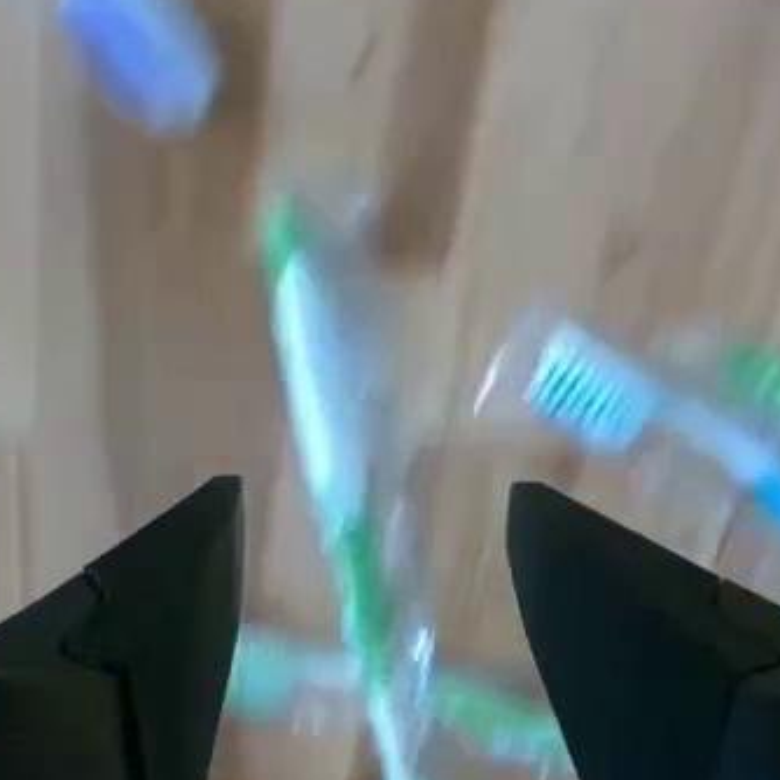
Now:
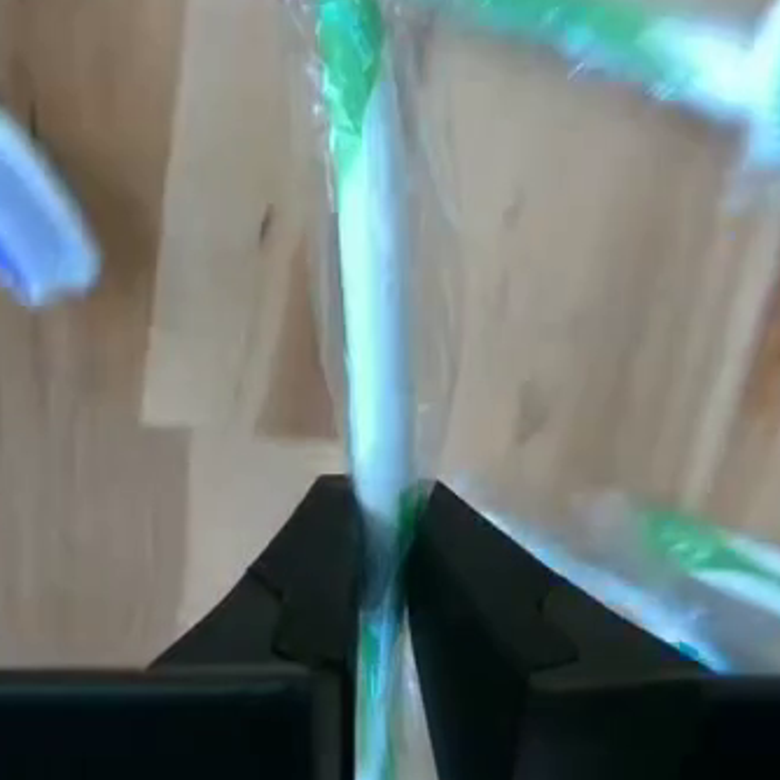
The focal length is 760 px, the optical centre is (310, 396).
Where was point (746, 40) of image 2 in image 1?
out of view
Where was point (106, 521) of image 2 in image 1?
[221, 343]
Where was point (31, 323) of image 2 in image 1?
[155, 152]
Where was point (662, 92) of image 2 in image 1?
out of view
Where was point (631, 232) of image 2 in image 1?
[728, 55]
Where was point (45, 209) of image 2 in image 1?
[166, 40]
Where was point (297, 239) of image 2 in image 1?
[395, 70]
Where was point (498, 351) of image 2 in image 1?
[588, 181]
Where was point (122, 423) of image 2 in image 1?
[235, 250]
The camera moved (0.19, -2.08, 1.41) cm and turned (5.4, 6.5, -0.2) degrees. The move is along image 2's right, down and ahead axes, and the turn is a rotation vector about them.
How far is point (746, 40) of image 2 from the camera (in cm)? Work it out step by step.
Same point in image 1: out of view, so can't triangulate
Depth by eye ≈ 14.1 cm
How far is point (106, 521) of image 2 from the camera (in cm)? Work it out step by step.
Same point in image 1: (221, 343)
Lens distortion: small
Without the rotation = (221, 343) rotated by (-5.4, -6.5, 0.2) degrees = (132, 414)
Disparity in y = 414 - 521 = -107 px
Pixels from centre = 414 - 396 = 18 px
Depth = (focal length * move down - pixels from centre * move ahead) / disparity = (760 * (-2.08) - 18 * 1.41) / (-107) = (-1580.8 - 25.38) / (-107) = -1606.18 / (-107) = 15.0 cm
